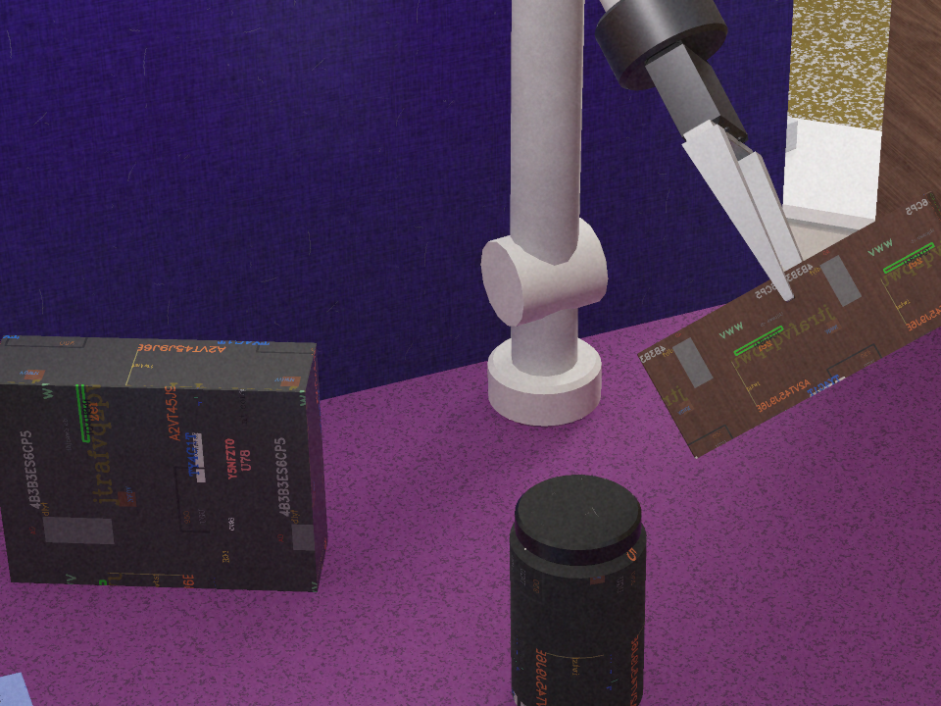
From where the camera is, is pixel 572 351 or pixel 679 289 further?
pixel 679 289

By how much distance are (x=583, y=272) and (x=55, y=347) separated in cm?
38.0

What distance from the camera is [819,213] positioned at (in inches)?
98.05

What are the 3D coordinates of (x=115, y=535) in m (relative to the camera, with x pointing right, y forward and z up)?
(-0.232, 1.705, -0.119)

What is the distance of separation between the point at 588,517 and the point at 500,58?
0.612 m

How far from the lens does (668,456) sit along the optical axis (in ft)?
6.047

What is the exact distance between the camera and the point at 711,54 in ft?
5.255

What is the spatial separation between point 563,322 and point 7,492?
0.413 metres

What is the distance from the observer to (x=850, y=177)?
254.1 centimetres

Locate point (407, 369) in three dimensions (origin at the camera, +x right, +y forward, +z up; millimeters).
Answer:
(-53, 2173, -13)

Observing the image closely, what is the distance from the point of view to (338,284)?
210.4 centimetres

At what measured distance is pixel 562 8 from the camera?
1710mm

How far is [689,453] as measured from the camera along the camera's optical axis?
1.846 m

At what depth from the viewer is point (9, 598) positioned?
5.640 feet

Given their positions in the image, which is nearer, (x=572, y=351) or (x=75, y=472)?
(x=75, y=472)

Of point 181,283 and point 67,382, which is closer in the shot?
point 67,382

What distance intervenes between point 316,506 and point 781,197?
69.0 cm

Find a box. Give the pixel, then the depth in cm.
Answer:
(162, 463), 167.1 cm
